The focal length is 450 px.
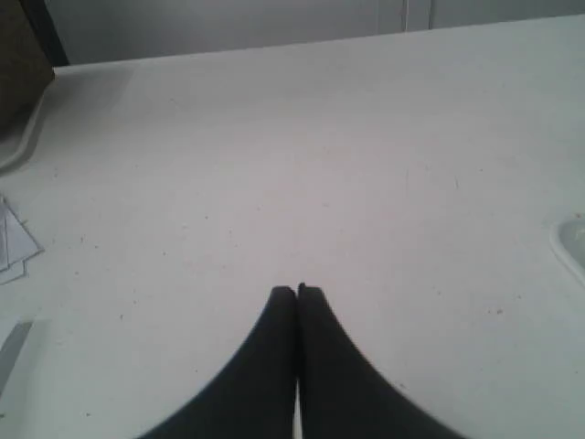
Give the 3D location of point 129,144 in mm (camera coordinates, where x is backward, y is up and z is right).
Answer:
(-485, 58, -174)

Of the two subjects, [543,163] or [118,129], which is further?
[118,129]

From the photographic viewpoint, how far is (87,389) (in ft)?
0.876

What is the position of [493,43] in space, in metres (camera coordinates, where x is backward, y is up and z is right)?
(-0.633, 0.217, 0.281)

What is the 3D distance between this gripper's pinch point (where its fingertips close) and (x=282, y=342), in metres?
0.033

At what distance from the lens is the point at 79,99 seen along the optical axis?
58.0 cm

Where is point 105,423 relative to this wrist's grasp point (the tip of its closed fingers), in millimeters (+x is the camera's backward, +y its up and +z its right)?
(-130, -91, -103)

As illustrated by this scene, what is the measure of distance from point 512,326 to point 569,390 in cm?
4.5

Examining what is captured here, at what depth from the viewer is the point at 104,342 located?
0.291m

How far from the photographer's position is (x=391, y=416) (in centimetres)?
6.4

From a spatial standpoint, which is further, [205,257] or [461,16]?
[461,16]

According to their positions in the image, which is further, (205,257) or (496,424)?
(205,257)

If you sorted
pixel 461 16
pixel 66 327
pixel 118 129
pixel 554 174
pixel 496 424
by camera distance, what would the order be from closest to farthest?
pixel 496 424, pixel 66 327, pixel 554 174, pixel 118 129, pixel 461 16

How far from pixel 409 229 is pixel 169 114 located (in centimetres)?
32.1

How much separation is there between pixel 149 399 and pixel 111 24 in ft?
3.245

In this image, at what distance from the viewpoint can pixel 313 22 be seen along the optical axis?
1.057 metres

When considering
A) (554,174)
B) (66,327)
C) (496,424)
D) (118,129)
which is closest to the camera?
(496,424)

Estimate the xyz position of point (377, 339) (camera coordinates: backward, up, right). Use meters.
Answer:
(-0.278, -0.087, 0.054)

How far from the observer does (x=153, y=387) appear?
10.40 inches

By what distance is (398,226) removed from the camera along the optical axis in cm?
35.7

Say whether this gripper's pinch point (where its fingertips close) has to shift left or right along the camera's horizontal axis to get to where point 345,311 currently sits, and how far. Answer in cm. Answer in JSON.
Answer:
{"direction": "right", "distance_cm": 3.5}

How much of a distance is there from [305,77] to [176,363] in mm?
418

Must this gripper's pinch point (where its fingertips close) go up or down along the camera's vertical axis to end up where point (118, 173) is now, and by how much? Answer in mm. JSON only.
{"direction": "up", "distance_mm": 57}

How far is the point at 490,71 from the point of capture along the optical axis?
564 mm

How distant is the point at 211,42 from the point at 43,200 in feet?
2.472

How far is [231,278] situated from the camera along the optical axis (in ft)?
1.069

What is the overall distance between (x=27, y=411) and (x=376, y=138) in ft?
1.189
